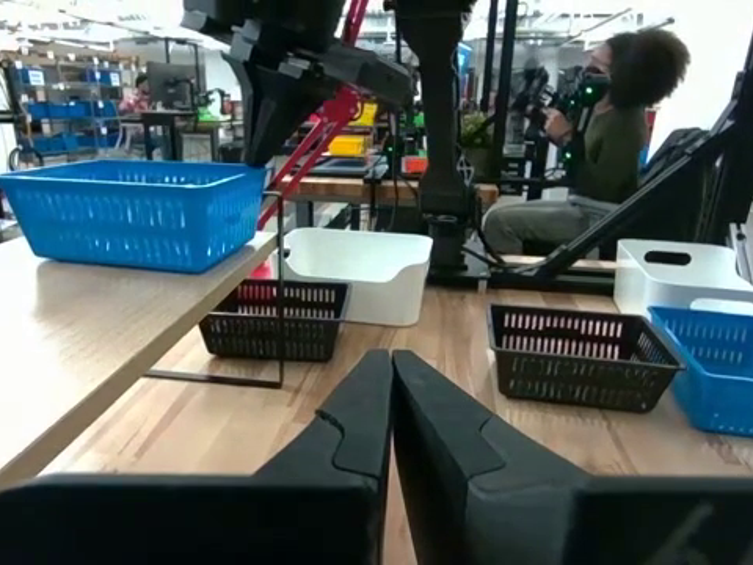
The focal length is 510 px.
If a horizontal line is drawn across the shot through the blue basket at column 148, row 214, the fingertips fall below it.
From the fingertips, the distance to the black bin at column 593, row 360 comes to 37.3 centimetres.
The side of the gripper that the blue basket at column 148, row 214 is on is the left.
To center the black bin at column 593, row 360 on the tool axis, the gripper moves 19.2 centimetres right and 14.7 centimetres down.
